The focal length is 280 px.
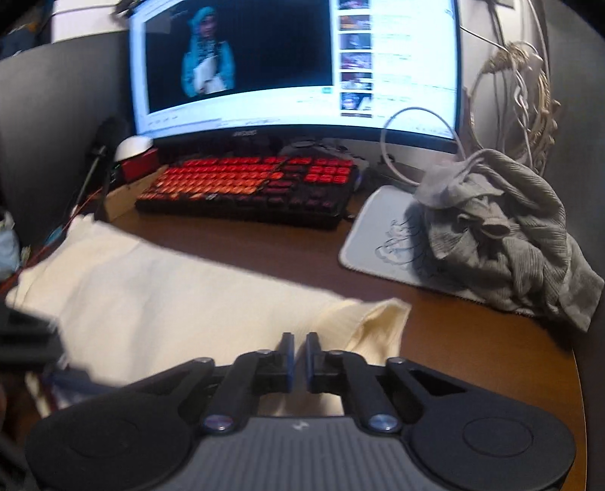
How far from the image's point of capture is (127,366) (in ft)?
0.535

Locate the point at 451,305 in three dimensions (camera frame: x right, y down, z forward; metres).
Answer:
(0.122, 0.026, 0.208)

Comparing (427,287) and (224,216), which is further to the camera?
(224,216)

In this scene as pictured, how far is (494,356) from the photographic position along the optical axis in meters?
0.162

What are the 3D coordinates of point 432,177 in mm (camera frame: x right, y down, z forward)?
(131, -97, 251)

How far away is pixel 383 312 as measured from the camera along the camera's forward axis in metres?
0.154

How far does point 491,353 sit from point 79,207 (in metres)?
0.619

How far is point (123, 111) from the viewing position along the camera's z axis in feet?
1.522

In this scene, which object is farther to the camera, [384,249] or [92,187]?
[92,187]

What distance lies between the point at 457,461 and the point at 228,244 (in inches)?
11.70

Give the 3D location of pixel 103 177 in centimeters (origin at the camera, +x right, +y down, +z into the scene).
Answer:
(-38.5, -18.5, 41.9)

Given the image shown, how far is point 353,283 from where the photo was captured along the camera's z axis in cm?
23.9

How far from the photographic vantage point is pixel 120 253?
0.929ft

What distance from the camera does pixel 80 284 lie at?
24.1cm

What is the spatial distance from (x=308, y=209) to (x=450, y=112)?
0.706 ft

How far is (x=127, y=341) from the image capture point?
18.1 cm

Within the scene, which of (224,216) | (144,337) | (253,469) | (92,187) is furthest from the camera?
(92,187)

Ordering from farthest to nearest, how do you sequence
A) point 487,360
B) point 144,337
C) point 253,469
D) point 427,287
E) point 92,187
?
point 92,187 → point 427,287 → point 144,337 → point 487,360 → point 253,469

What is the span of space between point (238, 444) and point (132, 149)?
0.524 metres

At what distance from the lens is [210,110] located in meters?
0.397

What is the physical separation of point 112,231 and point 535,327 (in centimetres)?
48.3

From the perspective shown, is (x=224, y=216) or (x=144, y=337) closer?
(x=144, y=337)

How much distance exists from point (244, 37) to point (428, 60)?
0.265 meters
